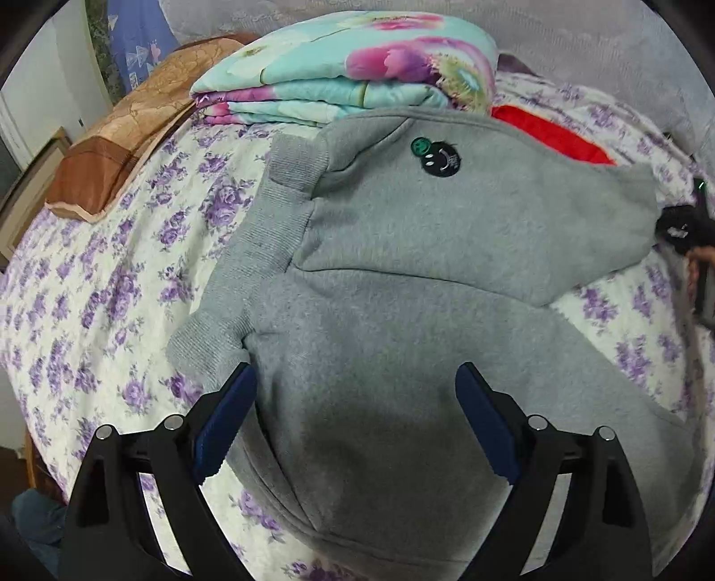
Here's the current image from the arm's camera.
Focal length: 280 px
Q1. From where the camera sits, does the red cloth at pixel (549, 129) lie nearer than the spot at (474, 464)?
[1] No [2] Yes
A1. [1] No

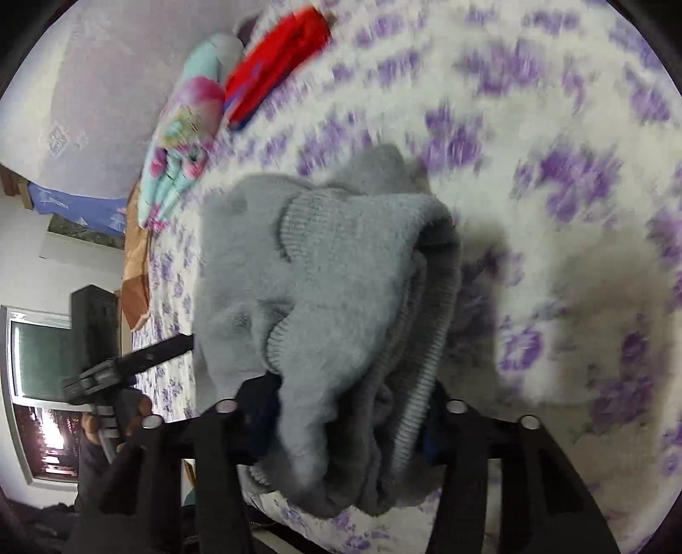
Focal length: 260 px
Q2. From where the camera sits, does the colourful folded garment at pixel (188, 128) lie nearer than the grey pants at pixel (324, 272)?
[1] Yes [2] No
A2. [2] No

